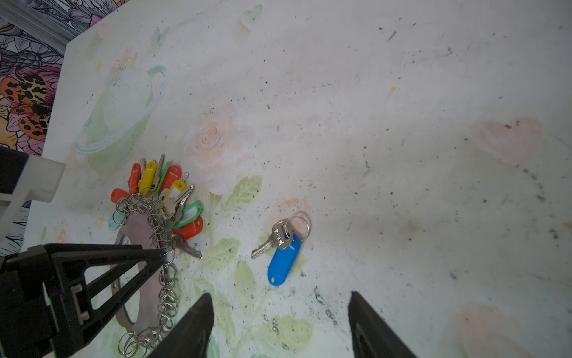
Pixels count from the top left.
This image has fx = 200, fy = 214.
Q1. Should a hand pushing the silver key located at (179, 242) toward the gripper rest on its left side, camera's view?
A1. Yes

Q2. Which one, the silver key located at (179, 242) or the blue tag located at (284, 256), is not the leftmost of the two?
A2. The blue tag

